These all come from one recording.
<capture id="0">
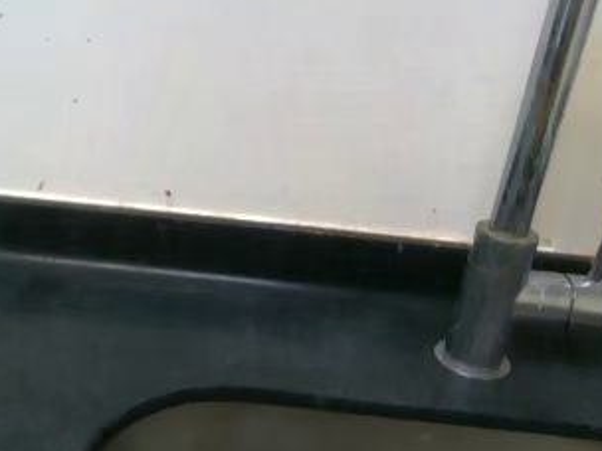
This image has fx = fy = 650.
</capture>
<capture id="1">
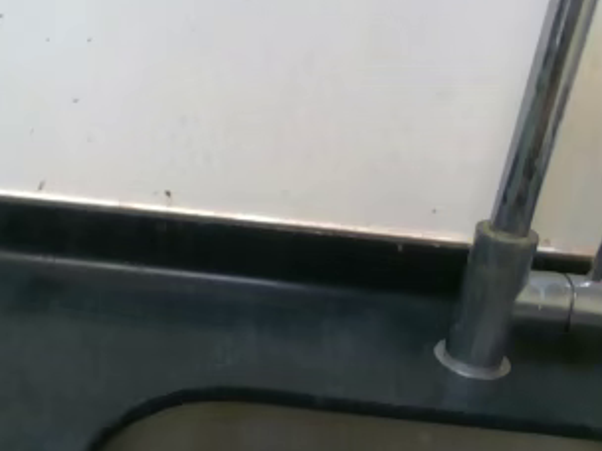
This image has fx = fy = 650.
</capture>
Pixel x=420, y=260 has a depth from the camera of 0.486 meters.
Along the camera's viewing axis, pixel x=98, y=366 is 0.373 meters out.
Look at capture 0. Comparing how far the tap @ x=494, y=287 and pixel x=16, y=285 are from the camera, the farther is pixel x=16, y=285.
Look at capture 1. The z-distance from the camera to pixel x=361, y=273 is 0.491 meters.
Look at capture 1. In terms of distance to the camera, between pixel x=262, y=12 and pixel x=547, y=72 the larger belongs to pixel x=262, y=12.
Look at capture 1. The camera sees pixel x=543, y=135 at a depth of 0.363 meters.
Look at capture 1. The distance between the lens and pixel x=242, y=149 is 0.472 meters.
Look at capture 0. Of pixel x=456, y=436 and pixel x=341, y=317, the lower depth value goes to pixel x=456, y=436.
